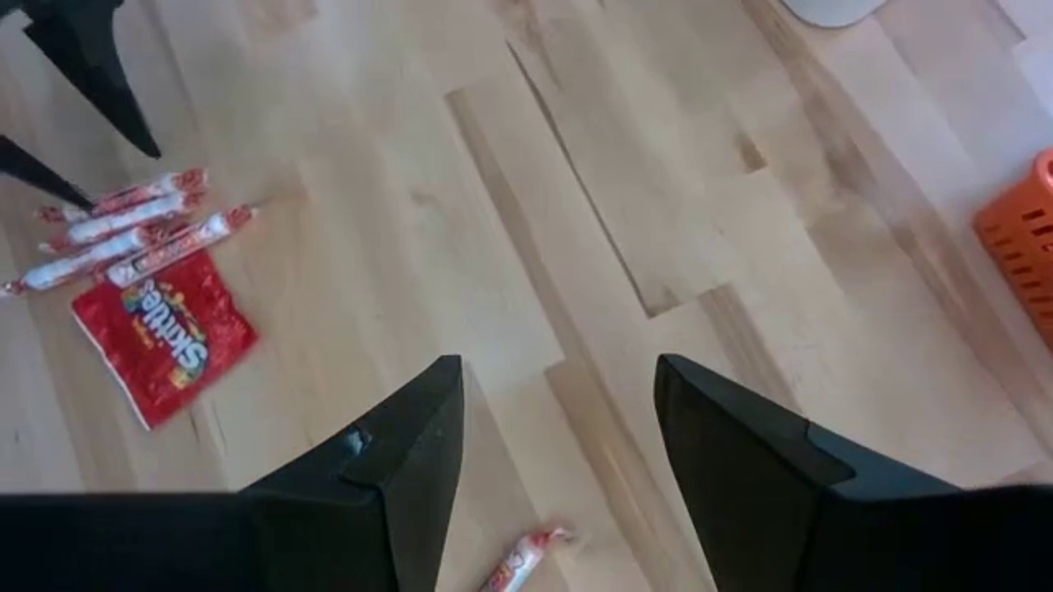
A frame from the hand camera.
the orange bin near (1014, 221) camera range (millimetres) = 227
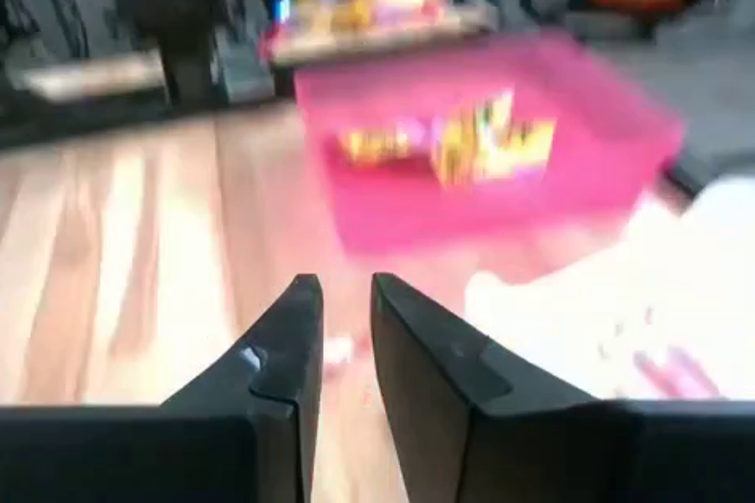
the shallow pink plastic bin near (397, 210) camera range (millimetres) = 344
